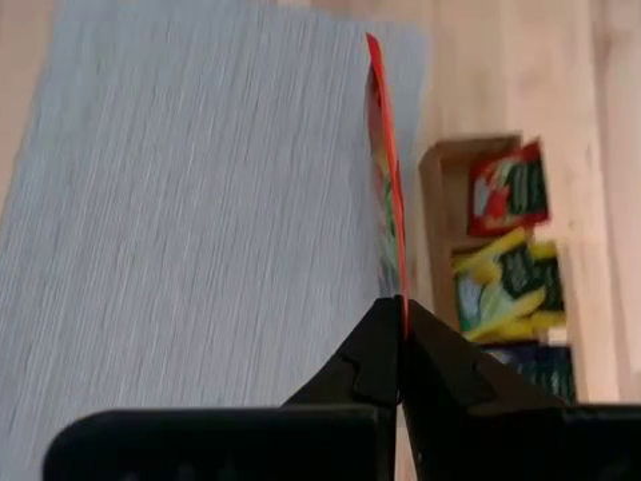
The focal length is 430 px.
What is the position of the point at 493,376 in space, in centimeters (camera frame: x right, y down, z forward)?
(2.6, 2.1, 6.3)

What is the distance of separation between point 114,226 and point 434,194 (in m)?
0.287

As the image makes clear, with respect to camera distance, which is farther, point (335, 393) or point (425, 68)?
point (425, 68)

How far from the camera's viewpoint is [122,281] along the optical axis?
0.399 meters

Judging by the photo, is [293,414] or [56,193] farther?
[56,193]

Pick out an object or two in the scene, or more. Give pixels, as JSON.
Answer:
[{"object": "red sachet", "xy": [385, 174]}]

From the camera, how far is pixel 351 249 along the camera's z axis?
0.392 metres

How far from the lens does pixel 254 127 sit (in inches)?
16.16

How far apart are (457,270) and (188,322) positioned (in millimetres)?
237

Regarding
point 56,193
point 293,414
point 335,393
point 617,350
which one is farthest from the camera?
point 56,193

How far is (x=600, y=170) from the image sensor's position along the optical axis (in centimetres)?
38.7

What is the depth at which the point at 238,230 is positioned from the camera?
1.310 ft

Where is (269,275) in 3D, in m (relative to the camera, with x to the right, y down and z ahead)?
(-0.045, 0.032, 0.393)

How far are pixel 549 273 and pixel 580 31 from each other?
271mm

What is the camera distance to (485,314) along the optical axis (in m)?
0.318

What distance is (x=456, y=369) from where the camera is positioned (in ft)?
0.218

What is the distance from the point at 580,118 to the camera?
1.292 ft

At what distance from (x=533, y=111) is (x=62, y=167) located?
17.51 inches
